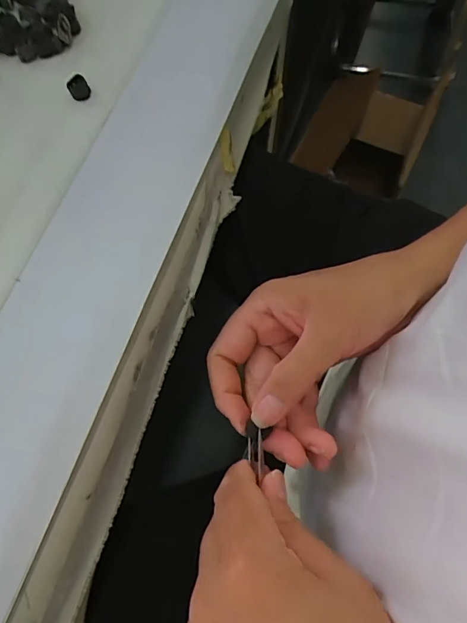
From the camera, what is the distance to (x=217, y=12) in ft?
1.535

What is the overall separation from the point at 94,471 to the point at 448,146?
59.40 inches

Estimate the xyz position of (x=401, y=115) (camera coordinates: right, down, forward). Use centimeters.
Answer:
(41.8, -48.7, 108.7)

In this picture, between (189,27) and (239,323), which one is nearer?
(239,323)

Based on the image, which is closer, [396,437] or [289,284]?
[396,437]

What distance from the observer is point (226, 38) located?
49.1 cm

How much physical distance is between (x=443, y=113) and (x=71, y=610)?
157.0 centimetres

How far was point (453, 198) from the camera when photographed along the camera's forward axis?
57.11 inches

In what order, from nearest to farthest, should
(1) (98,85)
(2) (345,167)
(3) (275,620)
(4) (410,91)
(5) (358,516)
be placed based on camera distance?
(3) (275,620) → (5) (358,516) → (1) (98,85) → (2) (345,167) → (4) (410,91)

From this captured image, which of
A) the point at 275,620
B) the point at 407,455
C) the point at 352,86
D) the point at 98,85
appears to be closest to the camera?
the point at 275,620

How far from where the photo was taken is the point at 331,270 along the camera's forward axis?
281 millimetres

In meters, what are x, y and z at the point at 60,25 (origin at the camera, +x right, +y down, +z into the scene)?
(-0.130, -0.215, 0.329)

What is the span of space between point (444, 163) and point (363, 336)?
1390 millimetres

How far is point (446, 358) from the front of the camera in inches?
8.32

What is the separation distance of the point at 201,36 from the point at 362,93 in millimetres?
881

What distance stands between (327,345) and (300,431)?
0.053 metres

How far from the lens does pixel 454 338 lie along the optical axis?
0.692 feet

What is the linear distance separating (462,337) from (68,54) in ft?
1.110

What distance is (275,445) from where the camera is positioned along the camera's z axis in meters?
0.252

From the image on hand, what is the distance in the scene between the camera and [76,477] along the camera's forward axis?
242 mm

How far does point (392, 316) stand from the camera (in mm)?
253

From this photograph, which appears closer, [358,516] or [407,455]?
[407,455]

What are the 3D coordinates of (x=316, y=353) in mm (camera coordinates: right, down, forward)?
(47, 24, 247)
